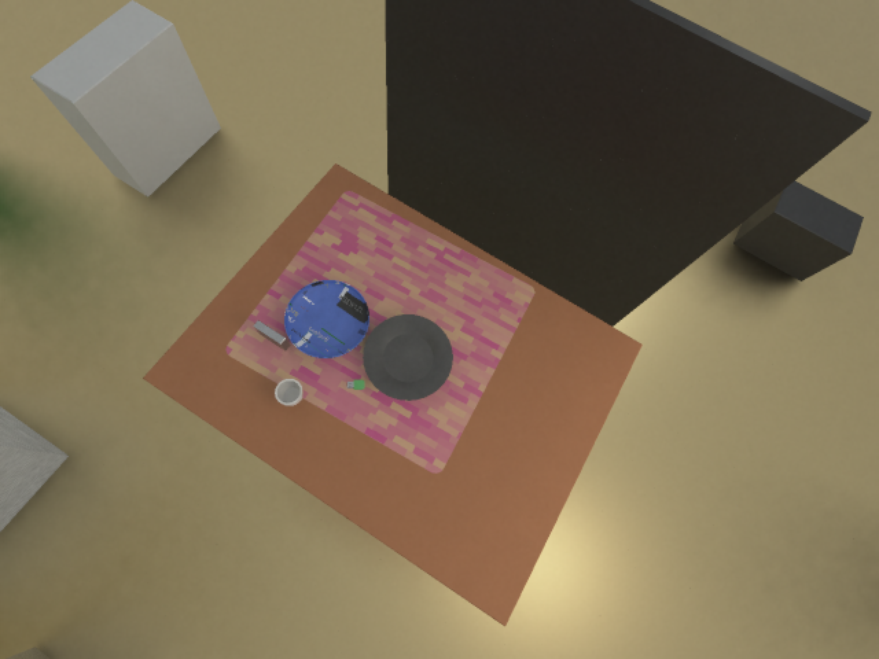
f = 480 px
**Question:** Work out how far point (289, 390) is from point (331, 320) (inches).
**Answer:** roughly 6.2 in

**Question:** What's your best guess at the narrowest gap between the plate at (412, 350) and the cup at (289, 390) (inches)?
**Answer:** roughly 4.6 in

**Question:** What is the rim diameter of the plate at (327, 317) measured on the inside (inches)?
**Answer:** roughly 6.2 in

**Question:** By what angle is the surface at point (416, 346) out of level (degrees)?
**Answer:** roughly 0°

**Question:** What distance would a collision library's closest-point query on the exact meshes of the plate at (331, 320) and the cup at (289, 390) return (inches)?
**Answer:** roughly 2.1 in

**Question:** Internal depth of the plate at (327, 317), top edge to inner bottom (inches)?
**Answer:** roughly 0.8 in

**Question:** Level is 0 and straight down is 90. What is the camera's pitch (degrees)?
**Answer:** roughly 69°

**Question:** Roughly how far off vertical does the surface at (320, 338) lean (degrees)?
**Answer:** roughly 89°

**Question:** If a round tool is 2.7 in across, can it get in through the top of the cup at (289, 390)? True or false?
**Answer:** false

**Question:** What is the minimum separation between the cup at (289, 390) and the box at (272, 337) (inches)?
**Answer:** roughly 2.5 in

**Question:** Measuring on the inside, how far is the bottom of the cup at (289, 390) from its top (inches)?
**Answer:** roughly 1.2 in

